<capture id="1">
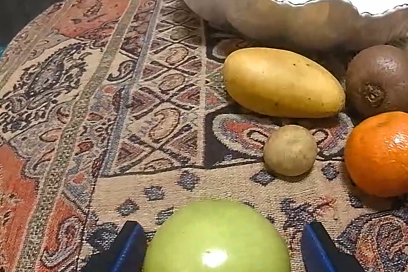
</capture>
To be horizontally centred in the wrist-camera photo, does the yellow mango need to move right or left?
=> left
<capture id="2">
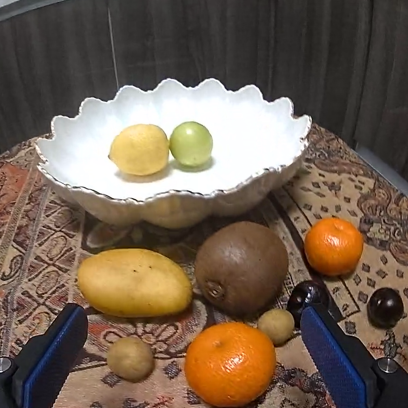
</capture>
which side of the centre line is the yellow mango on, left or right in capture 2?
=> left
